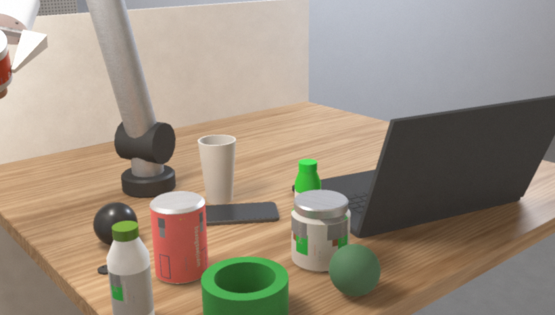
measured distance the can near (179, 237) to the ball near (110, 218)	16.0 cm
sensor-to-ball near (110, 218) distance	89.9 cm
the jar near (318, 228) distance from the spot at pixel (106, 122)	80.5 cm
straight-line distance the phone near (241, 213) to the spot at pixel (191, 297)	25.6 cm
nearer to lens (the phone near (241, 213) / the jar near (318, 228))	The jar
